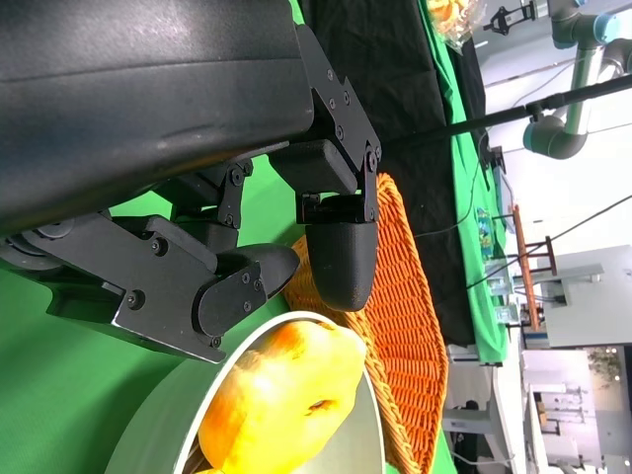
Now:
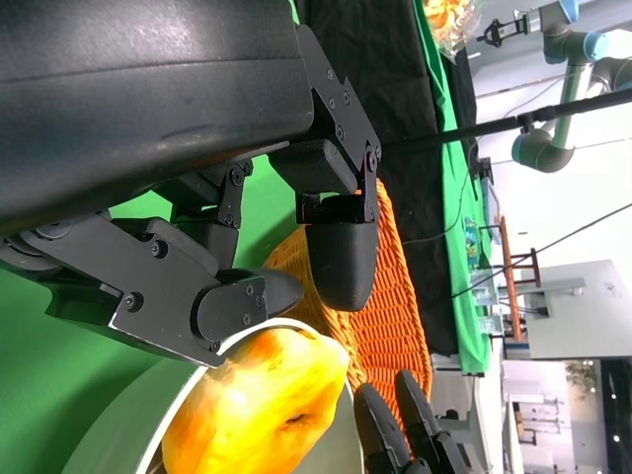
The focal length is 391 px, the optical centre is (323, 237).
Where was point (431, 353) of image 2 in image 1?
[447, 343]
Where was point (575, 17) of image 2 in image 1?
[583, 0]
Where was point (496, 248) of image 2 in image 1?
[510, 237]
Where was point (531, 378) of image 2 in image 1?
[553, 368]
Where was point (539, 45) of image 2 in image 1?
[547, 31]
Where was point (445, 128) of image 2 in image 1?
[454, 120]
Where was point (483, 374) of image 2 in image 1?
[501, 364]
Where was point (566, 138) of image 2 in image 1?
[578, 124]
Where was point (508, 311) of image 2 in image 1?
[524, 300]
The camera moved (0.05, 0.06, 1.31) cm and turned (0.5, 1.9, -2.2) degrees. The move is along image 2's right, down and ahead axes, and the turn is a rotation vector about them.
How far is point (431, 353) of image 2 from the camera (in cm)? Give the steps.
Same point in image 1: (447, 343)
Lens distortion: small
With the camera's turn undone = (447, 343) rotated by (-0.5, -1.9, 2.2) degrees = (429, 350)
Shift in y = 350 - 353 = -3 px, too small to triangulate
Depth ~ 109.2 cm
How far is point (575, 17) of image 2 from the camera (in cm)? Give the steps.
Same point in image 1: (583, 0)
Lens distortion: small
With the camera's turn undone = (583, 0) rotated by (-0.5, -1.9, 2.2) degrees = (572, 19)
Shift in x = 572 - 575 = -3 px, too small to triangulate
Depth ~ 112.4 cm
